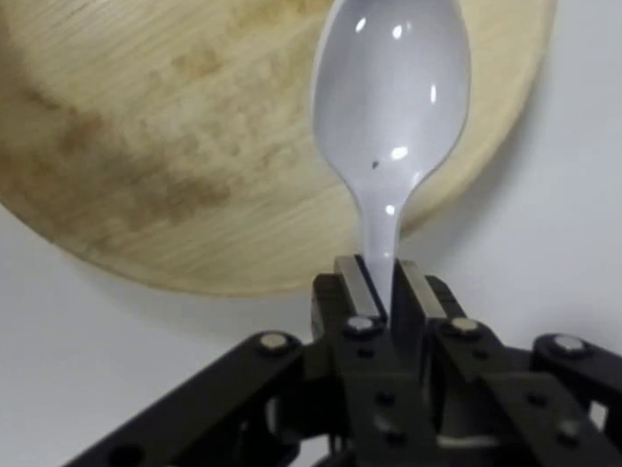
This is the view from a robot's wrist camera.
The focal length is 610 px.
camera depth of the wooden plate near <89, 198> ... 0.238 meters
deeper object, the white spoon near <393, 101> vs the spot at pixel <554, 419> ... the white spoon near <393, 101>
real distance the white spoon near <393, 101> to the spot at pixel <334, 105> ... 0.016 meters
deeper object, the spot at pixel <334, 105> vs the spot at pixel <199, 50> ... the spot at pixel <199, 50>
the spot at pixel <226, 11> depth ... 0.251 meters
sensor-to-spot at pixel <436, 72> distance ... 0.165 meters
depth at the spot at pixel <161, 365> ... 0.312 meters
